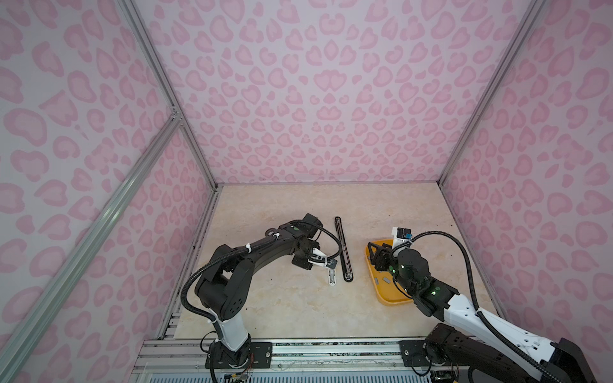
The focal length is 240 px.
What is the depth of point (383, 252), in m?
0.70
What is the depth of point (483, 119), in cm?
96.3
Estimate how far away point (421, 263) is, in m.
0.58
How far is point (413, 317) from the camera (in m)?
0.82
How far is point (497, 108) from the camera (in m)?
0.89
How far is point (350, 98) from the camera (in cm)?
94.4
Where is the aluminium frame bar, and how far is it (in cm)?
(172, 120), 91.1 cm
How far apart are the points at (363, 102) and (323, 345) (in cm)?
89.9
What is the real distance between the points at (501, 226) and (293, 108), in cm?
91.9
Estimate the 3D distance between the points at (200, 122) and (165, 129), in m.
0.17
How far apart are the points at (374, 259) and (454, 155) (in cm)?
72.9
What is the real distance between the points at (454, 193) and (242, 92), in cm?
107.2
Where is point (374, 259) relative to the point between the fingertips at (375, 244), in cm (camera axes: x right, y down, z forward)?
-2.4, 3.3, -8.2
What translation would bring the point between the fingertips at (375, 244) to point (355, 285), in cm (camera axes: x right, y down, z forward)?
-5.6, 17.1, 8.9
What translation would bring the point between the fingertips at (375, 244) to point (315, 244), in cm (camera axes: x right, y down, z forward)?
-20.5, 0.5, 2.4
